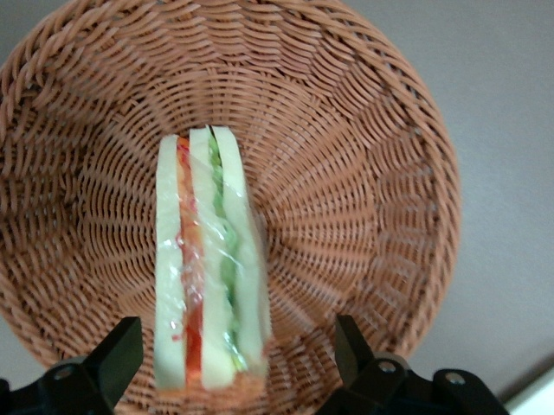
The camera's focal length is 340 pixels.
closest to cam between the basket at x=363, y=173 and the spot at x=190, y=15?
the spot at x=190, y=15
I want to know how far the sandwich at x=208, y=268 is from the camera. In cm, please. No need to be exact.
15 cm
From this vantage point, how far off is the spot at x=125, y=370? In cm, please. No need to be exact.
13 cm
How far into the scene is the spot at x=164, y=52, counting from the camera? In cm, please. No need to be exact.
20 cm
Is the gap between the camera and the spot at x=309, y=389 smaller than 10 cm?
nope
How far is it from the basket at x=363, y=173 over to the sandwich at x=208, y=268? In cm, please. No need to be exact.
13 cm
